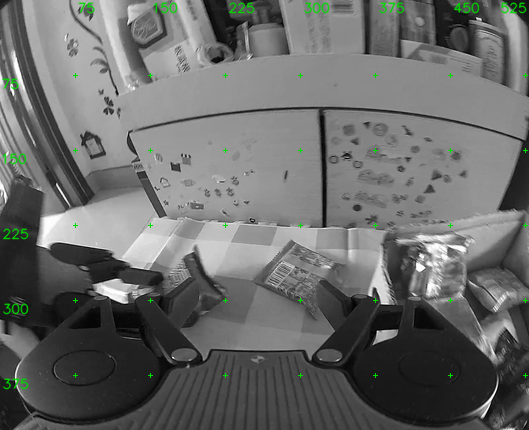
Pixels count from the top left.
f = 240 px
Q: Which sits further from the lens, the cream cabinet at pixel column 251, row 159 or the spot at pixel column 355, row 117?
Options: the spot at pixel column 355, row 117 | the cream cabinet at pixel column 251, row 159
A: the cream cabinet at pixel column 251, row 159
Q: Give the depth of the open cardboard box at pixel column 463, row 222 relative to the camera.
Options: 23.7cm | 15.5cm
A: 15.5cm
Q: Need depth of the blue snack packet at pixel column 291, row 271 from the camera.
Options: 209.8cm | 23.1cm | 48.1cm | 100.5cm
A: 23.1cm
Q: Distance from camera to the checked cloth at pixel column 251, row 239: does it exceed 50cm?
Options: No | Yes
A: No
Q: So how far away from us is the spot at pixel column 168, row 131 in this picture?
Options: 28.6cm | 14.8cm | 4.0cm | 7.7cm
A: 28.6cm
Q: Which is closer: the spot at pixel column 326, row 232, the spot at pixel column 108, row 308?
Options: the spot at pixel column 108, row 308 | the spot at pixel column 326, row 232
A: the spot at pixel column 108, row 308
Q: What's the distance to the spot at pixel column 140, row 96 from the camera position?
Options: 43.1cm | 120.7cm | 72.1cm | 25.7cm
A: 25.7cm
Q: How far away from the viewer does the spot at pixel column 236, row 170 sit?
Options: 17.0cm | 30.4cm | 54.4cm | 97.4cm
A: 30.4cm
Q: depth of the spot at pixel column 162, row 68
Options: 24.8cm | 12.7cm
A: 24.8cm
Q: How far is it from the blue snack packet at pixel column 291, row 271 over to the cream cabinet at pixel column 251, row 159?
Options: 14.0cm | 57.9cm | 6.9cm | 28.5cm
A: 14.0cm
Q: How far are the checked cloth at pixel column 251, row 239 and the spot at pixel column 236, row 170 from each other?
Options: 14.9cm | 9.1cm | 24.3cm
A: 9.1cm
